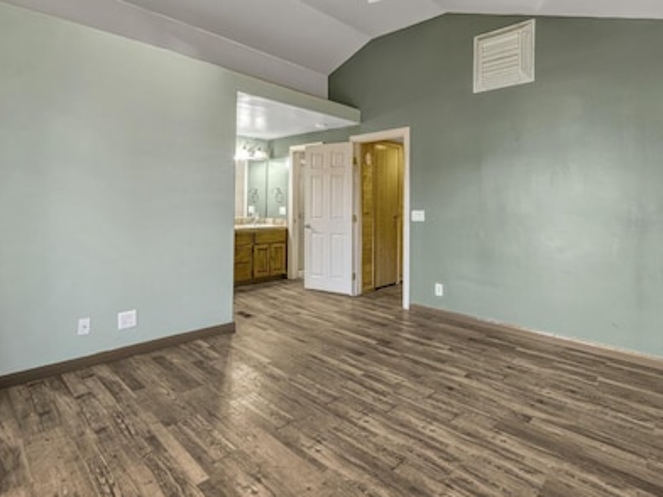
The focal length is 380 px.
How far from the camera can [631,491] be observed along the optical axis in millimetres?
1727

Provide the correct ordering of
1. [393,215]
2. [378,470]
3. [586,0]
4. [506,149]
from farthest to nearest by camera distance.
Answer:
[393,215]
[506,149]
[586,0]
[378,470]

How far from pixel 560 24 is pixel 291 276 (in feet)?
15.6

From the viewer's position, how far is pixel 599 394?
101 inches

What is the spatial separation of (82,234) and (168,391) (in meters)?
1.29

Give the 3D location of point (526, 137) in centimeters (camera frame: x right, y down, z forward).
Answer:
(184, -106, 342)

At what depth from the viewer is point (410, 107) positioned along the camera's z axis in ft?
14.2

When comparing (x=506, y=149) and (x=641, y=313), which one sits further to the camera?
(x=506, y=149)

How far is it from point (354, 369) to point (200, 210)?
6.18 feet

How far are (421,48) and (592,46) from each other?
1.74 m

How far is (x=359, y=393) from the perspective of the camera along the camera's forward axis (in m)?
2.58

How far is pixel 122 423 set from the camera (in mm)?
2229

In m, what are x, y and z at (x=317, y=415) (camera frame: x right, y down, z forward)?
(-0.08, 0.94, 2.32)

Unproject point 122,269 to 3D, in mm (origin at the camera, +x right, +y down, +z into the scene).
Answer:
(-1607, 138, 3020)

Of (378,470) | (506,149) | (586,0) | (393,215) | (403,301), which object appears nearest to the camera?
(378,470)

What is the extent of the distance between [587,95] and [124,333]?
14.0 feet

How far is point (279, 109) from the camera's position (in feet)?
13.7

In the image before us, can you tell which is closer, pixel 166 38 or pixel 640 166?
pixel 640 166

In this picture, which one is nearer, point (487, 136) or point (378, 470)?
point (378, 470)

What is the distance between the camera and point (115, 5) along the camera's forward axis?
3423 mm

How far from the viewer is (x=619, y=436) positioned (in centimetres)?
210

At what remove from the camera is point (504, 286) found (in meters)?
3.72

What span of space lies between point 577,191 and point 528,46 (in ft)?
4.65
